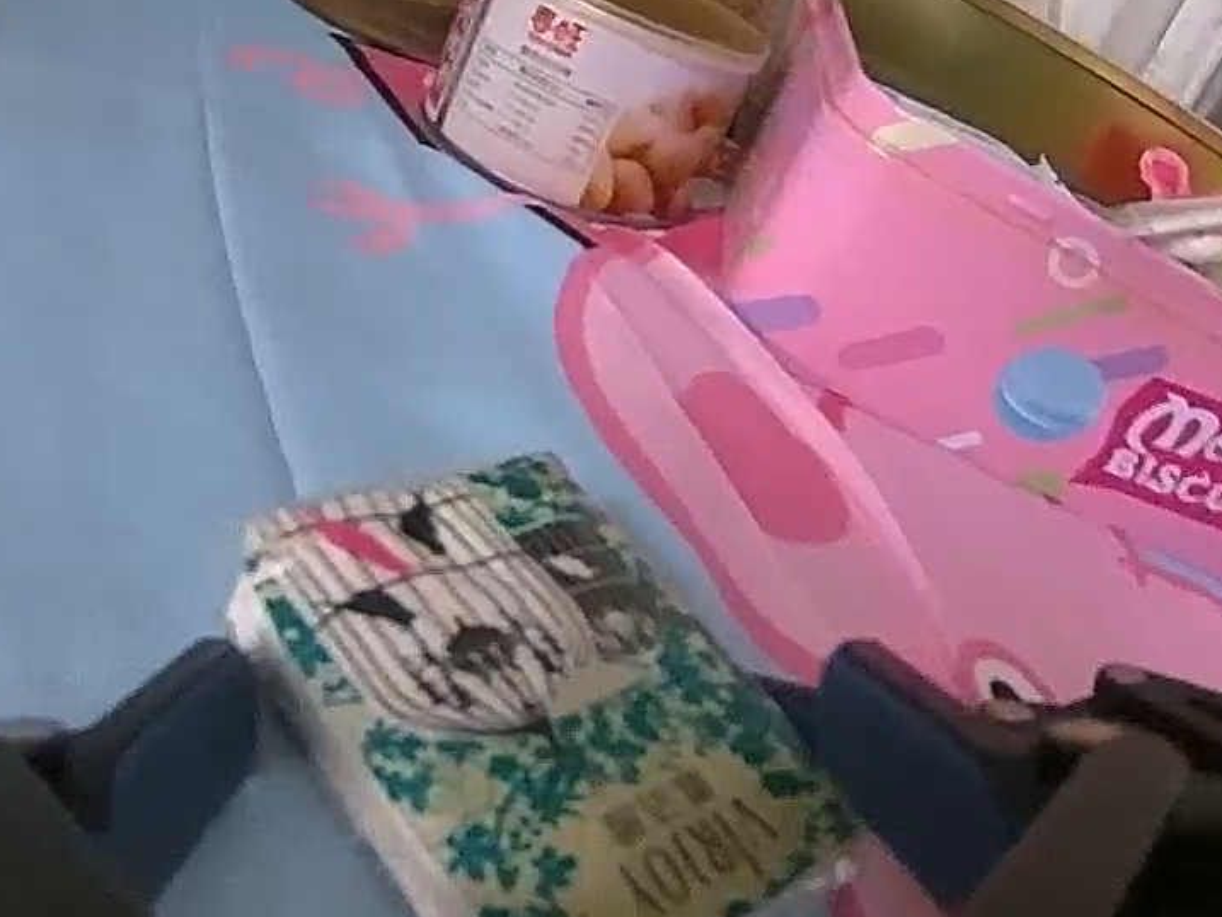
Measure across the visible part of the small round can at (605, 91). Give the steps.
Actual span ≈ 7.7 cm
Opposite edges: (455, 13), (715, 149)
Span in the image = sqrt((715 - 455)^2 + (149 - 13)^2) = 293 px
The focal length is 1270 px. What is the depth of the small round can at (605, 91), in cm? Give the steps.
Distance = focal length * actual span / span in the image = 1270 * 7.7 / 293 = 33.4 cm
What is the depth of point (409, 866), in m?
0.129
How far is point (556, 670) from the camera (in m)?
0.149
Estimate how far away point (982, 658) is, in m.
0.230
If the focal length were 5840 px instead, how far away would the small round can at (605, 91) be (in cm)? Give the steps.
Distance = focal length * actual span / span in the image = 5840 * 7.7 / 293 = 153.5 cm
